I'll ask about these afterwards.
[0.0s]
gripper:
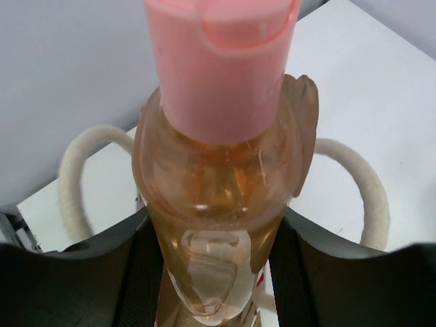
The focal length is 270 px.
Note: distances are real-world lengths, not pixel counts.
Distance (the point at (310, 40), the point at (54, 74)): 43 cm.
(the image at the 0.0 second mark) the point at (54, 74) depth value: 29 cm.
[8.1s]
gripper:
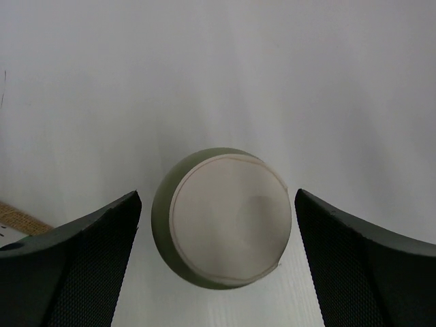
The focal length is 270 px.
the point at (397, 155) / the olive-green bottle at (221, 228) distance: 27 cm.
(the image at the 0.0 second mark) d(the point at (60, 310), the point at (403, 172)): 47 cm.
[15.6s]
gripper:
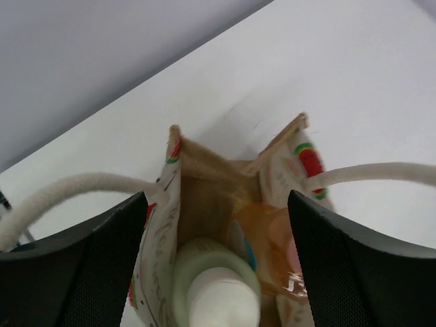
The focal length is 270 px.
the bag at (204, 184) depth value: 33 cm.
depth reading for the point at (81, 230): 9 cm.
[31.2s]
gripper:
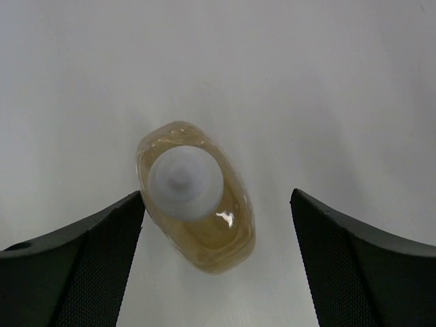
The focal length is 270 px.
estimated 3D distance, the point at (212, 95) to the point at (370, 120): 19 cm.
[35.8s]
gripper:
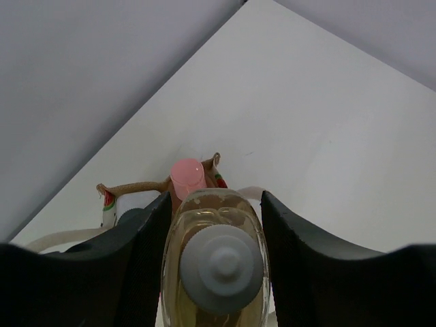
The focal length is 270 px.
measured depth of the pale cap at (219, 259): 9 cm.
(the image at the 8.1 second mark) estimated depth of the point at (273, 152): 27 cm.
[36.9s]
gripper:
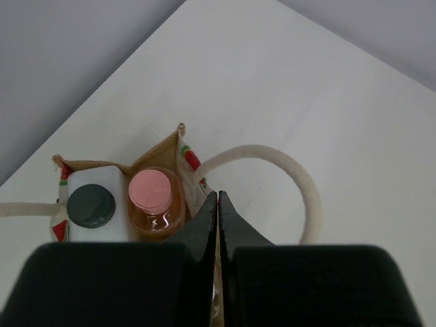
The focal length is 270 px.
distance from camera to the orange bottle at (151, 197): 20 cm.
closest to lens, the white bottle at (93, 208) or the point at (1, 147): The white bottle at (93, 208).
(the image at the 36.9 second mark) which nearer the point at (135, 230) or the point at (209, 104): The point at (135, 230).
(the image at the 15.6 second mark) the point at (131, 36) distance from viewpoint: 32 cm.
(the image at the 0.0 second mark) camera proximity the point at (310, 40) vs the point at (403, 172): The point at (403, 172).
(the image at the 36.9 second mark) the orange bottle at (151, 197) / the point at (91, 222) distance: 5 cm.
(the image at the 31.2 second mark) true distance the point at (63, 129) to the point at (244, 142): 21 cm.
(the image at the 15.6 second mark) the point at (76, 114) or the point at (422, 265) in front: The point at (422, 265).
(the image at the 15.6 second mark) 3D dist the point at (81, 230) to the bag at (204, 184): 24 cm.
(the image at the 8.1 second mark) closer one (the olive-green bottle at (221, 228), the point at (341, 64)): The olive-green bottle at (221, 228).
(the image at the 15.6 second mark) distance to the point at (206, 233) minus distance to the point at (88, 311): 24 cm.
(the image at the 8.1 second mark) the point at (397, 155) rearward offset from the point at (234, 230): 18 cm.
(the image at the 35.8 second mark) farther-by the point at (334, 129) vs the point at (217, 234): 39 cm.
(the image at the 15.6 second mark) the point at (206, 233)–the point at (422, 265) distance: 28 cm.
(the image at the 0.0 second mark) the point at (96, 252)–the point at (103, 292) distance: 1 cm.
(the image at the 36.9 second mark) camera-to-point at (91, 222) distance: 21 cm.
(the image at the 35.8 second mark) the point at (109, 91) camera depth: 42 cm.
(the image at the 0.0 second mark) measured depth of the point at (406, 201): 39 cm.
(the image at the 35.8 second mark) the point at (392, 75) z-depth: 53 cm.
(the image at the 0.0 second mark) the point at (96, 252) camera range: 7 cm.
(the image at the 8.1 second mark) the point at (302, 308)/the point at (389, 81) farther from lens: The point at (389, 81).
